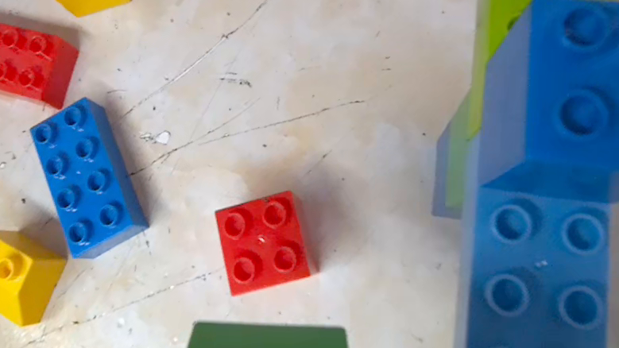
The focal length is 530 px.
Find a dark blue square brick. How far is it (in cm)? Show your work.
Location: (101, 215)
Edge pixels: (60, 112), (112, 246)
Size in the image = sqrt((112 - 60)^2 + (246 - 112)^2) = 144 px
Actual size ≈ 6.4 cm
Distance = focal length * actual size / size in the image = 530 * 6.4 / 144 = 23.6 cm
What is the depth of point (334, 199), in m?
0.24
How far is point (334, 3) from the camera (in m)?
0.26
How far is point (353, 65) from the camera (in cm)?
25.3
